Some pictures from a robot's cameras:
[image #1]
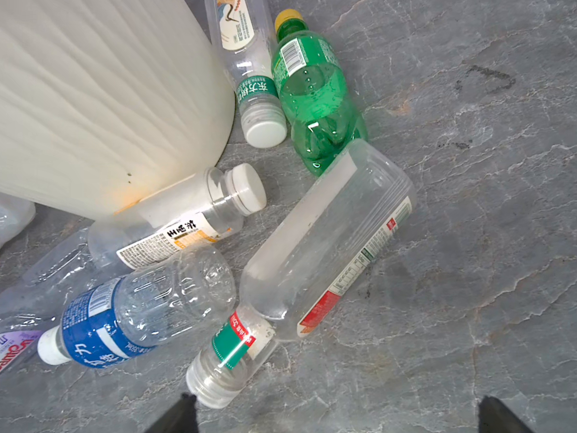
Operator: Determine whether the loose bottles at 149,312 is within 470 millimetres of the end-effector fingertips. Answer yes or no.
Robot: yes
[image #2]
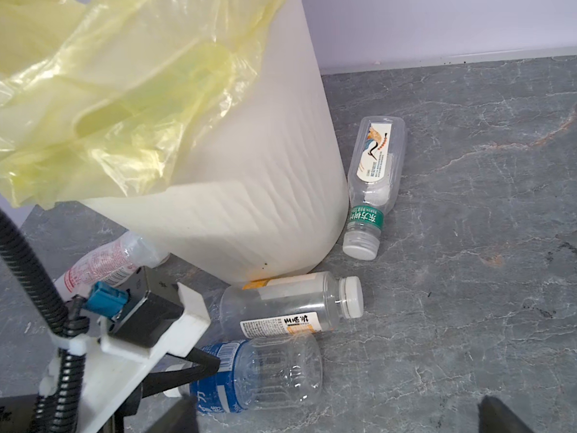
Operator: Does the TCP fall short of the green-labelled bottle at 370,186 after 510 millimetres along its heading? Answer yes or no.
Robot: no
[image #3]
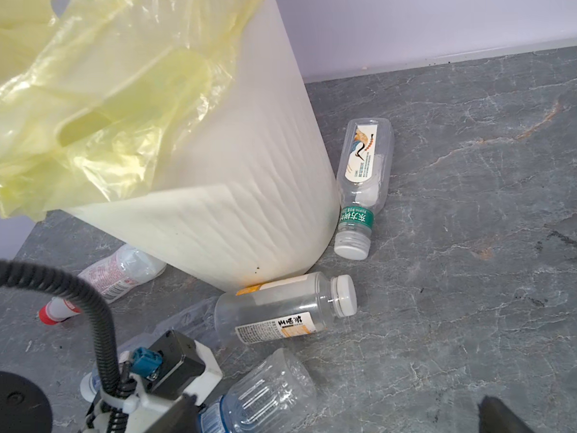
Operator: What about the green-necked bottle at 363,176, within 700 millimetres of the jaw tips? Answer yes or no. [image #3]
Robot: yes
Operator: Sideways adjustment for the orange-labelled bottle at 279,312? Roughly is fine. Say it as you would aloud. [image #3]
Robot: left by fifty-five millimetres
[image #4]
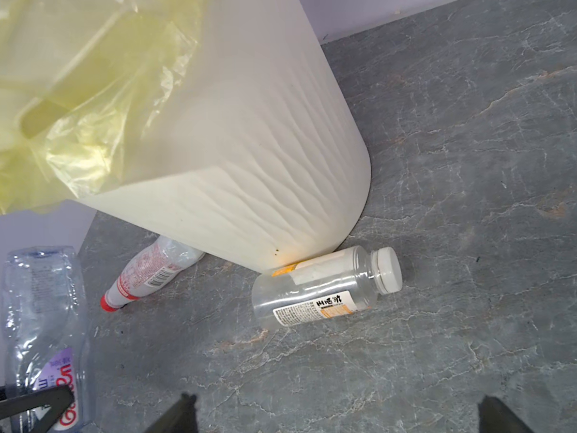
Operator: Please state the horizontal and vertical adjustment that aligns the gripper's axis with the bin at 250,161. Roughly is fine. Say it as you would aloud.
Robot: left by fifty-seven millimetres and up by twenty-five millimetres
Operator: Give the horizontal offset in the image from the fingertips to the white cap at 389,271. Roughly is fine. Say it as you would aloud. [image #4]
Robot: right by forty-nine millimetres
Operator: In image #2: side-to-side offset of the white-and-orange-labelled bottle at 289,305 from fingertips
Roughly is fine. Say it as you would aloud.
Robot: left by forty-four millimetres
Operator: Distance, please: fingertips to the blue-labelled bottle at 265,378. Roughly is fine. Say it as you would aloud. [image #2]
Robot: two hundred forty-seven millimetres
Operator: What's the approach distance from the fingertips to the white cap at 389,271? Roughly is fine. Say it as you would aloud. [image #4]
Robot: one hundred eighty-one millimetres
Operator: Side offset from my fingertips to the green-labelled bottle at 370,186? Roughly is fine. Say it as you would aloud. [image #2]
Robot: right by forty-two millimetres
